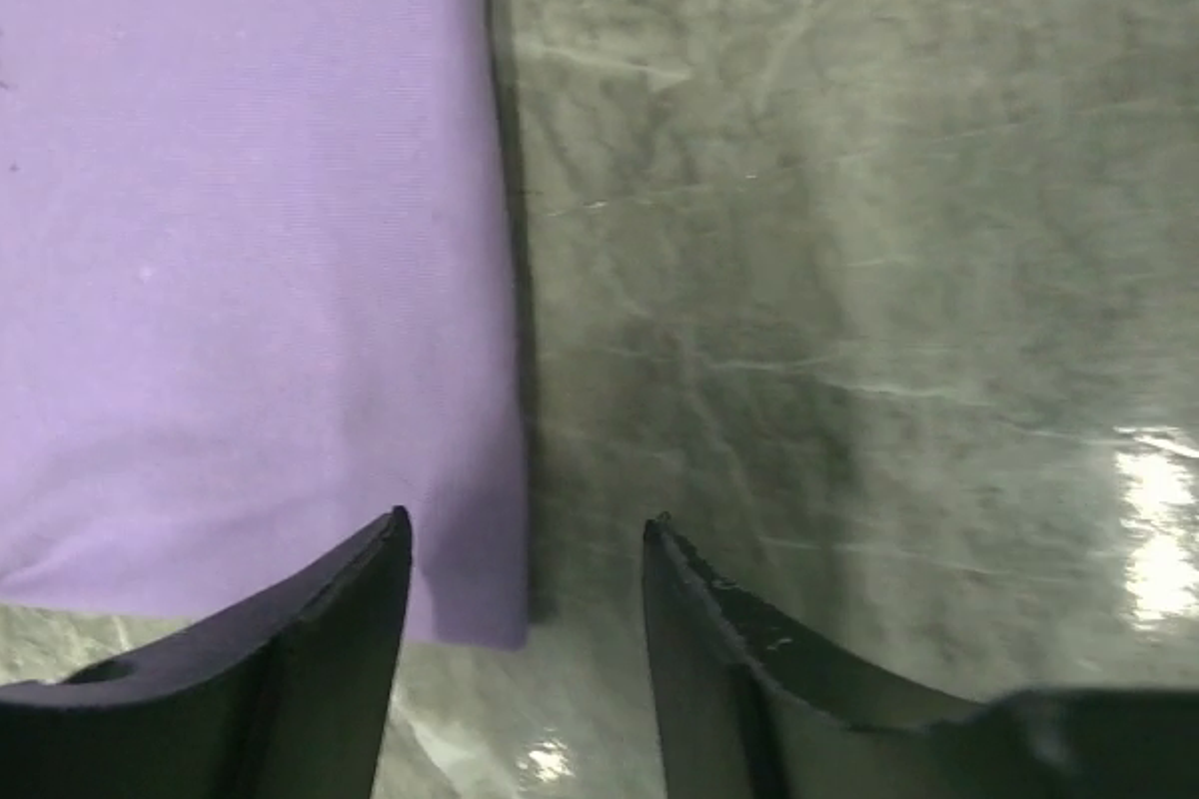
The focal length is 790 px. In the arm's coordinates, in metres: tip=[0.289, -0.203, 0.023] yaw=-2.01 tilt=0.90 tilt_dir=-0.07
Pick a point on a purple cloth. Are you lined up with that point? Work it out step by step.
Purple cloth: at (220, 310)
Where the gripper would land if it went straight down: (557, 526)
Gap right in the picture: about -0.092 m
Gap up in the picture: about 0.047 m
Picture right, in the arm's axes = (cos(yaw), sin(yaw)) = (cos(-2.01), sin(-2.01)) = (-0.425, -0.905)
Picture up, in the arm's axes = (-sin(yaw), cos(yaw)) = (0.905, -0.425)
Move = gap right * picture right + gap up * picture up = -0.092 * (-0.425, -0.905) + 0.047 * (0.905, -0.425) = (0.082, 0.063) m
Goal = tip + move = (0.289, -0.203) + (0.082, 0.063) = (0.371, -0.140) m
Length of the move = sqrt(0.082^2 + 0.063^2) = 0.103 m
Lined up (within 0.02 m)? 0.103 >= 0.02, so no
